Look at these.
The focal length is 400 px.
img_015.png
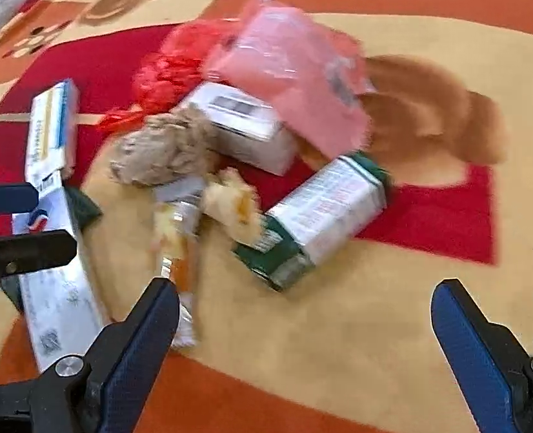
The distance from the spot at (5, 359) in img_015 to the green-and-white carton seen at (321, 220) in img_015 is 8.6 inches.
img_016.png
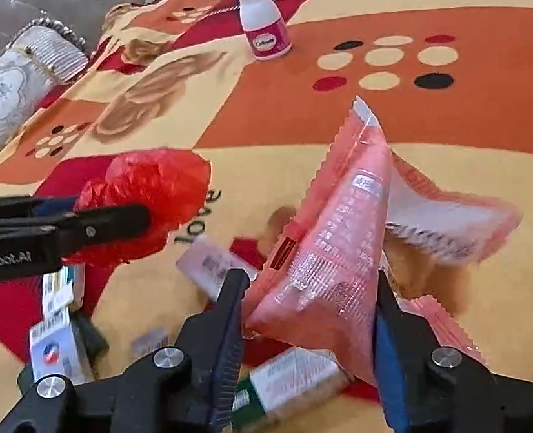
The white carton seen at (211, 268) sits 9.4 inches from the camera.
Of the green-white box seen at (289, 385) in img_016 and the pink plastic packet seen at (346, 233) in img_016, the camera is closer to the pink plastic packet.
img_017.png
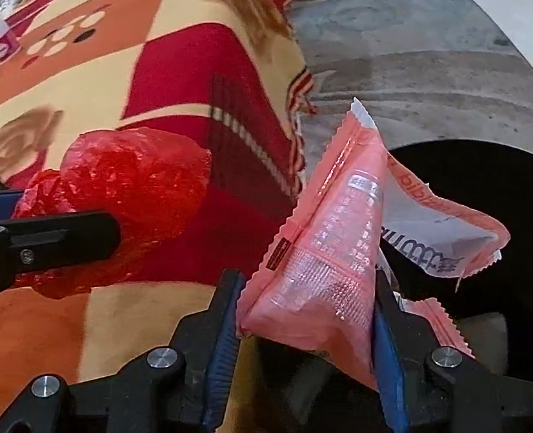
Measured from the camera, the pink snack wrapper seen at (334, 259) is 3.9 inches away.
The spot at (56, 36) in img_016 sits 40.2 inches from the camera.
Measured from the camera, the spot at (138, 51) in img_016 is 32.0 inches away.
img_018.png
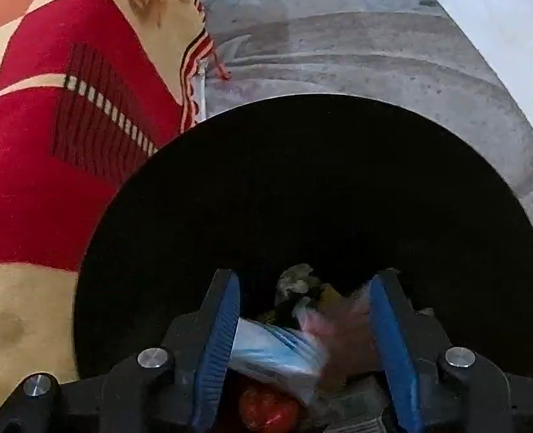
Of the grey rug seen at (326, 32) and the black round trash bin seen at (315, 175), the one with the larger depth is the grey rug.
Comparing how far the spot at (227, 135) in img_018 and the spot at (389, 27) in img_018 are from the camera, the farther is the spot at (389, 27) in img_018.
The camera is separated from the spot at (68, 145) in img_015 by 10.6 inches.
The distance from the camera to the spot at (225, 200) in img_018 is 9.1 inches.
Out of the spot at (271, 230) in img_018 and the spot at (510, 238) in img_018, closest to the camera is the spot at (510, 238) in img_018.
